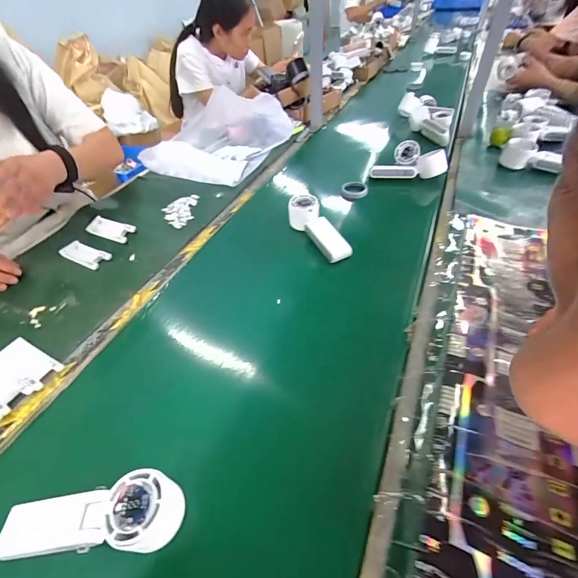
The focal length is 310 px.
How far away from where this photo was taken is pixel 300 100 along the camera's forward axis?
948 mm

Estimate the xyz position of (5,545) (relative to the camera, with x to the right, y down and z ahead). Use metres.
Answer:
(-0.255, 0.231, 0.279)

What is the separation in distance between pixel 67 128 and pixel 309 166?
1.012 m

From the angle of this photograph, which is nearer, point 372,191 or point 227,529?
point 227,529

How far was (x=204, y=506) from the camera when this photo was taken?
1.467ft

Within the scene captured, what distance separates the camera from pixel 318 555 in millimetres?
413

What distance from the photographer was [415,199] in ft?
2.497

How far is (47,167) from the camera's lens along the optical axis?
0.580 meters

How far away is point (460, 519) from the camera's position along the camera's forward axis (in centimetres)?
27.0

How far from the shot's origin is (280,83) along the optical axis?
3.003 ft

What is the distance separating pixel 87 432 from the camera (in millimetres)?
455

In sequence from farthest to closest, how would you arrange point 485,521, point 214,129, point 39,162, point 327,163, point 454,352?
point 327,163 → point 214,129 → point 39,162 → point 454,352 → point 485,521

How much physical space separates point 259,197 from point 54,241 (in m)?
0.441

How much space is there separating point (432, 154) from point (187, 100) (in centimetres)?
98.6

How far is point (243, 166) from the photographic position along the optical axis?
0.781m

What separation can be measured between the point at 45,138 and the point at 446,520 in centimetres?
95.5

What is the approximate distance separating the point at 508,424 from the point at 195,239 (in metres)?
0.559

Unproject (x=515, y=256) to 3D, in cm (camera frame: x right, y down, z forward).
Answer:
(37.1, -5.4, 50.9)

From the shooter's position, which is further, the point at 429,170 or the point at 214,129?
the point at 214,129

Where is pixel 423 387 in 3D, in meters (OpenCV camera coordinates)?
(0.156, 0.115, 0.362)

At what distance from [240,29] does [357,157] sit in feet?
2.462

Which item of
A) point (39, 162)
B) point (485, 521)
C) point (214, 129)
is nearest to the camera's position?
point (485, 521)
